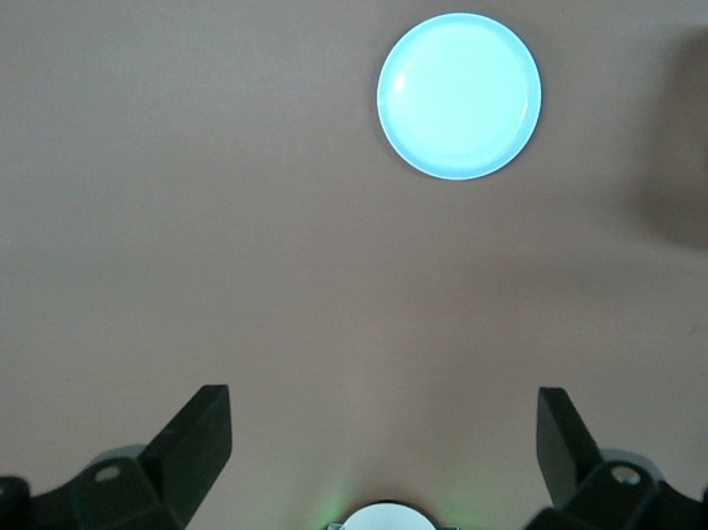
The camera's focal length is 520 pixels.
I'd like the distance from the camera to the light blue plate at column 458, row 93. In centimetres, please. Use a full sentence.
The light blue plate at column 458, row 93 lies at roughly 60.3 centimetres from the camera.

Width of the light blue plate at column 458, row 93 greater than 40 centimetres? Return a boolean.
false

